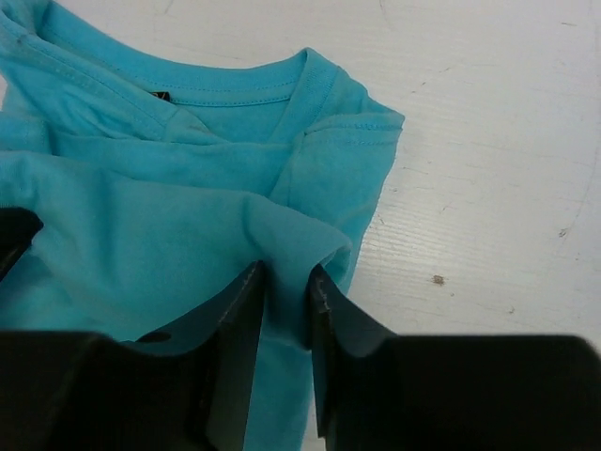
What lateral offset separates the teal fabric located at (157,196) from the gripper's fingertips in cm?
Left by 5.9 cm
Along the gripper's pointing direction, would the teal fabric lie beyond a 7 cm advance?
No
